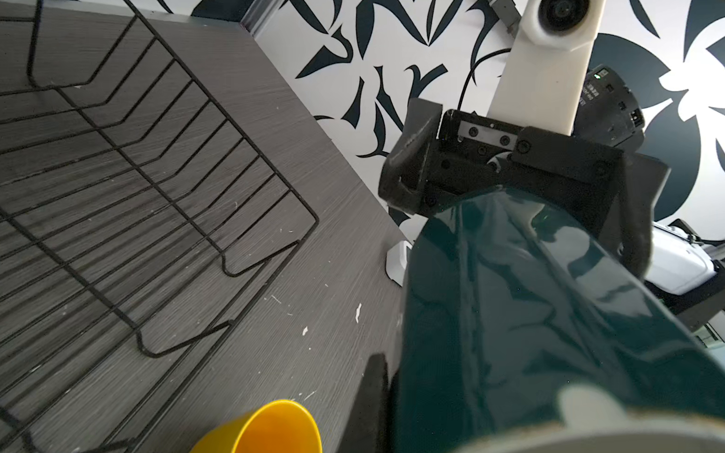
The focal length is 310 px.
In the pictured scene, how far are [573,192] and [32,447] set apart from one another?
0.395 meters

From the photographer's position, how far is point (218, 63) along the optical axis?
1.930ft

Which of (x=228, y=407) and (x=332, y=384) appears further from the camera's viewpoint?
(x=332, y=384)

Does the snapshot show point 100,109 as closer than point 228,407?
No

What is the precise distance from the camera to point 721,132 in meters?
0.506

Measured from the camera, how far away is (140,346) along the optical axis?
12.72 inches

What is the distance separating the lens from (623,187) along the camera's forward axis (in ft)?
0.396

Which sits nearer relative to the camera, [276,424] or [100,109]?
[276,424]

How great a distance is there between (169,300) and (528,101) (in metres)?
0.372

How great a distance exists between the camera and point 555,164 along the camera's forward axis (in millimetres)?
162

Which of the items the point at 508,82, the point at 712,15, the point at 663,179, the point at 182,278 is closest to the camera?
the point at 663,179

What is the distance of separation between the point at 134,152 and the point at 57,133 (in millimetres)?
65

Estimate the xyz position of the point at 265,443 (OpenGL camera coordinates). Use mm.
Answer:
(-90, -193, -335)

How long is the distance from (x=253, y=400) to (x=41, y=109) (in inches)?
14.17

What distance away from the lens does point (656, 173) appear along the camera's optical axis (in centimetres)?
12.3

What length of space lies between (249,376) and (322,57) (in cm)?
64.4

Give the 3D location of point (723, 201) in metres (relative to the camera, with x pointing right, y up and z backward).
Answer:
(0.735, 0.046, -0.549)

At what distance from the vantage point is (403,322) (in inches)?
3.58

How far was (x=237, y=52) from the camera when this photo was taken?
0.641m

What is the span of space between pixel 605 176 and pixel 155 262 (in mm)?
413

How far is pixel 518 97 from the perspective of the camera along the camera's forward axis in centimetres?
17.2

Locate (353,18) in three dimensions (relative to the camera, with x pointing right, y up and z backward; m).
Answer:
(-0.018, 0.440, -0.672)

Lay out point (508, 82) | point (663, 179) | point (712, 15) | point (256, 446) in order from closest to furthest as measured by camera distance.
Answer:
1. point (663, 179)
2. point (508, 82)
3. point (256, 446)
4. point (712, 15)
